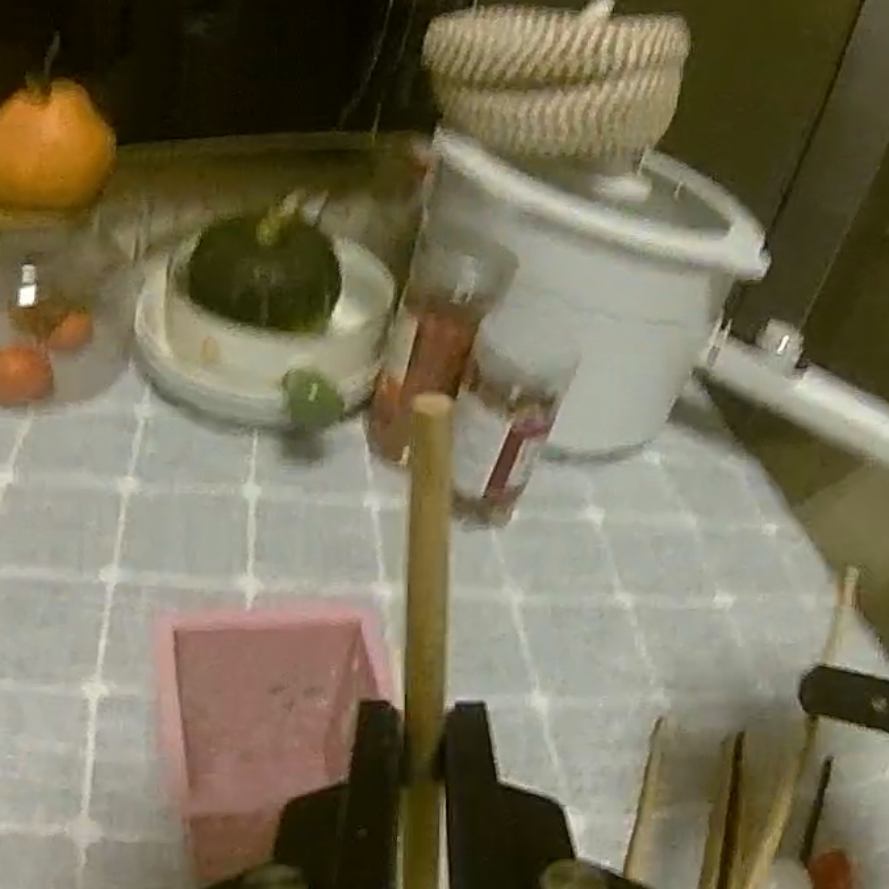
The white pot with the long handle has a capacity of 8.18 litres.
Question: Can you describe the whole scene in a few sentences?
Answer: A black gripper holds a light wooden stick upright above a table covered with a pale grey cloth with a white grid pattern. A pink open-topped container sits nearby, and further back are a dark green squash in a white bowl, some jars or bottles, an orange pumpkin-like object and a white pot with a long handle. More sticks and utensils are visible at the lower right.

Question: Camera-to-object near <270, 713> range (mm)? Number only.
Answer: 308

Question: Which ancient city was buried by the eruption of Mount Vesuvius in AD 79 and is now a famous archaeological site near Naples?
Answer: Pompeii

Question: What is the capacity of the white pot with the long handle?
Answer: The white pot's capacity is 8.18 litres.

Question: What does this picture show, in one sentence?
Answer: It shows a black gripper holding a wooden stick over a cloth-covered table set with a pink container, a white pot, and various bowls, jars and produce.

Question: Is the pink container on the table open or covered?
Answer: The pink container is open at the top.

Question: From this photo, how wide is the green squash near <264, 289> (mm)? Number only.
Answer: 97

